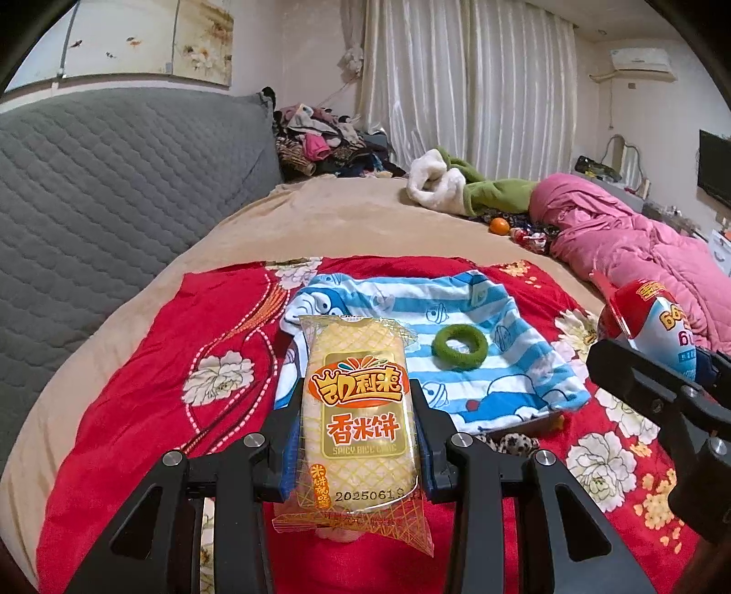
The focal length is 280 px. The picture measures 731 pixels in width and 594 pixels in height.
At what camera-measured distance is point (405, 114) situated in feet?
6.562

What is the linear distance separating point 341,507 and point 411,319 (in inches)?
14.25

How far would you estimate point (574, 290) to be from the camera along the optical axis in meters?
0.528

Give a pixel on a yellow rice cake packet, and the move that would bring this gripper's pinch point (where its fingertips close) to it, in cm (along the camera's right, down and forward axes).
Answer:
(359,411), offset (0.0, -0.1, -3.9)

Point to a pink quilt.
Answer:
(631, 247)

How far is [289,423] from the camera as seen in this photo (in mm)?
87

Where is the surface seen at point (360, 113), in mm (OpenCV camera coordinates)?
(-6, -1789, 2074)

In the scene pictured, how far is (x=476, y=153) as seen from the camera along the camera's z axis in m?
2.129

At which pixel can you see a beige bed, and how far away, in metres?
(366, 220), 0.841 metres

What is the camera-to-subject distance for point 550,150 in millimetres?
2026

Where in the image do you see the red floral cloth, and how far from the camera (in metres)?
[137,411], 0.245 metres

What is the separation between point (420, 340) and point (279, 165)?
157.0 centimetres

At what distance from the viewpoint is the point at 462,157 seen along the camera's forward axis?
2163 mm

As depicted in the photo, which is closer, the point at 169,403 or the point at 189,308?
the point at 169,403

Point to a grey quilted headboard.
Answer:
(114,192)

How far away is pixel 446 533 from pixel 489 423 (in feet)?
0.384

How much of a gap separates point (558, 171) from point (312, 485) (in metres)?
3.303

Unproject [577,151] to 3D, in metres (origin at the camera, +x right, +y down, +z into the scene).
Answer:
(2.281, -1.709, 1.949)

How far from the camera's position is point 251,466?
0.222ft

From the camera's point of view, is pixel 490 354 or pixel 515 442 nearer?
pixel 515 442

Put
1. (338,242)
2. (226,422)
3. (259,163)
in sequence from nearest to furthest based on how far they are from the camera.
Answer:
1. (226,422)
2. (338,242)
3. (259,163)

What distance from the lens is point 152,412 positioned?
9.90 inches

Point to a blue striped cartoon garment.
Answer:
(457, 347)
